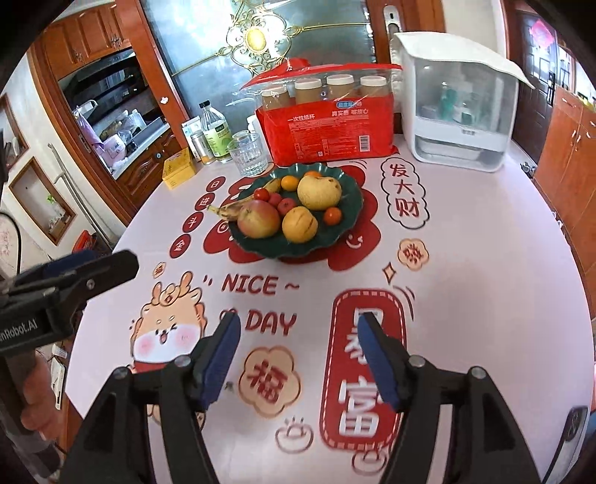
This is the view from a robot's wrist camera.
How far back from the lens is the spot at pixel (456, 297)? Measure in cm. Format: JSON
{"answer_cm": 25.2}
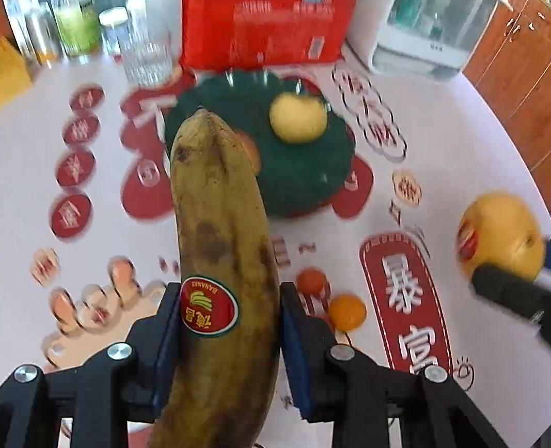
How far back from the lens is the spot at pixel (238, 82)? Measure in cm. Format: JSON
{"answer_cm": 42.1}
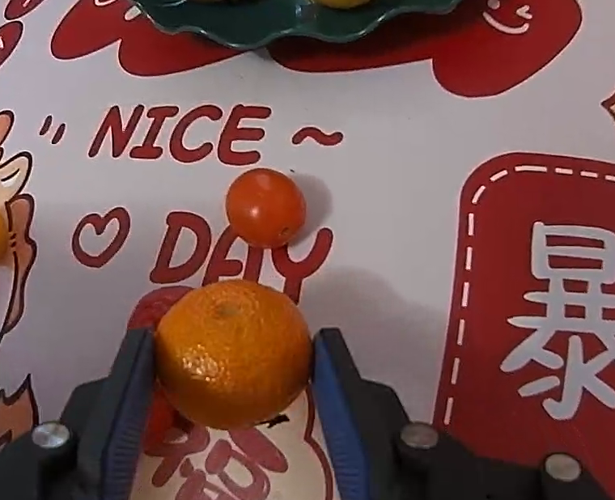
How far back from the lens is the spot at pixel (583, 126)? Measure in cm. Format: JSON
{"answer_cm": 18.0}
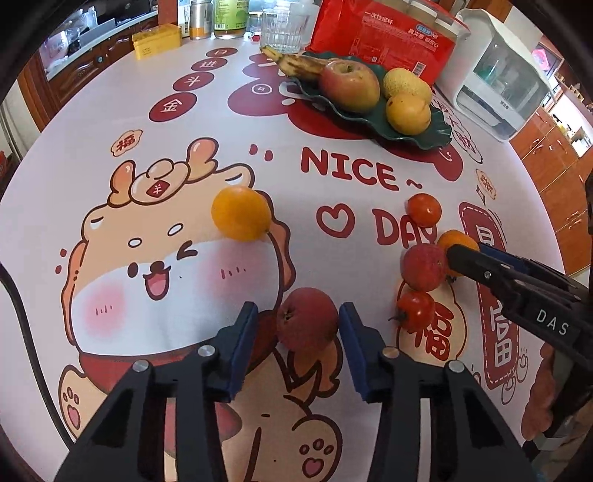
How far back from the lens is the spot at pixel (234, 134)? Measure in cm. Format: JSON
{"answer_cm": 17.9}
